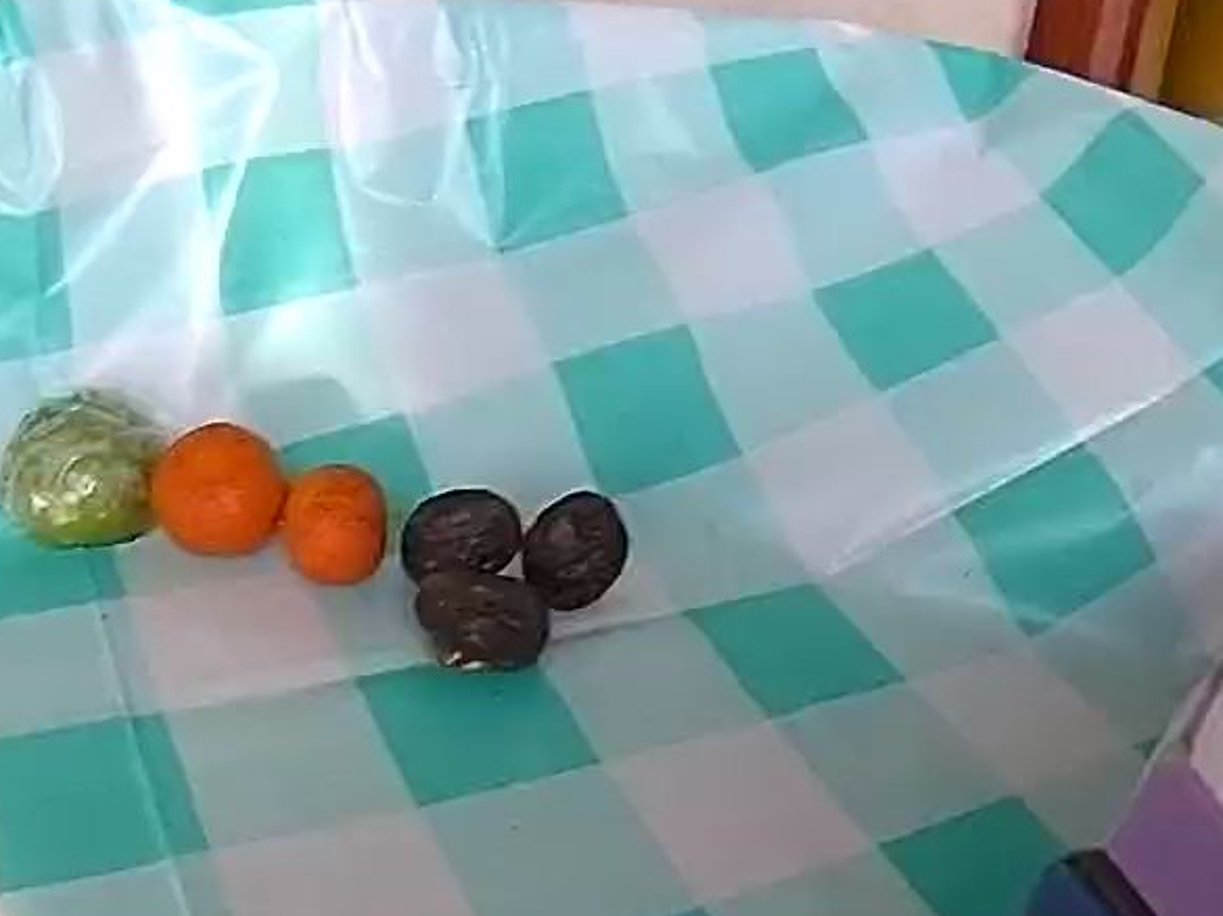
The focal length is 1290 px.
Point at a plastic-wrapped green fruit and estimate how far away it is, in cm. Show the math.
Pixel: (80, 463)
Edges: (80, 394), (80, 546)
Span in the image = 546 - 394 = 152 px
Real span ≈ 5.1 cm
Depth = focal length × real span / span in the image = 1290 × 5.1 / 152 = 43.3 cm
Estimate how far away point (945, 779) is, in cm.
36.4
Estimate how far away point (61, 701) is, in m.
0.36
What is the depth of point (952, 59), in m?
0.54
